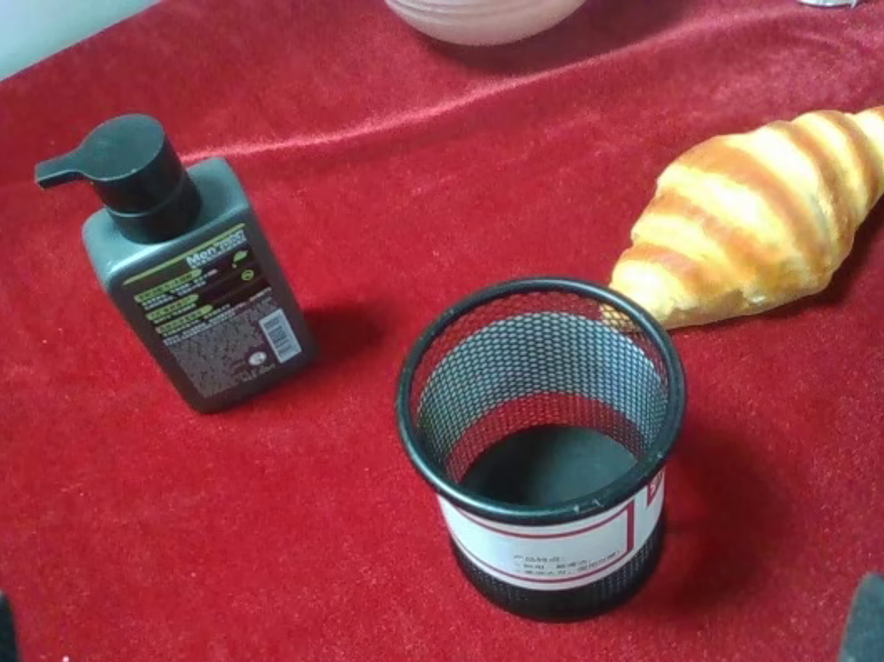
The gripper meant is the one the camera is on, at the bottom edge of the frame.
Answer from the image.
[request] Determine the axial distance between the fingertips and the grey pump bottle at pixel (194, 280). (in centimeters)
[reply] For the fingertips to be even with the grey pump bottle at pixel (194, 280), the arm must advance 28.1 centimeters.
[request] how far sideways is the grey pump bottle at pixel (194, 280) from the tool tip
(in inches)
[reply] The side offset from the fingertips to the grey pump bottle at pixel (194, 280) works out to 3.2 inches left.
